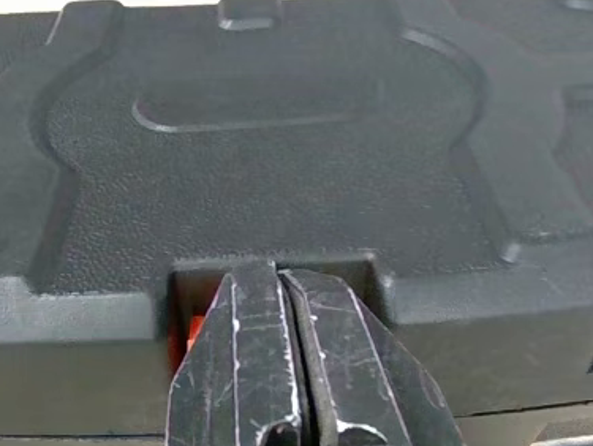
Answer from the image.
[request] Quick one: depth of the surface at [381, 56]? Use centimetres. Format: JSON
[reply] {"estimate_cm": 16.6}
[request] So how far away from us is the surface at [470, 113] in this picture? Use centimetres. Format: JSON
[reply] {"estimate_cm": 14.3}
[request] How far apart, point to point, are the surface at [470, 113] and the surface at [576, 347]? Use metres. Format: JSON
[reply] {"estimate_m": 0.056}
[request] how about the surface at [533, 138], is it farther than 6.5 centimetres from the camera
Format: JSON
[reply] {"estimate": true}
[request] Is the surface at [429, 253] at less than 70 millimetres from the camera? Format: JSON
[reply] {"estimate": false}
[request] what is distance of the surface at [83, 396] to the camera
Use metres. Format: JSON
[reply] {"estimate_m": 0.109}
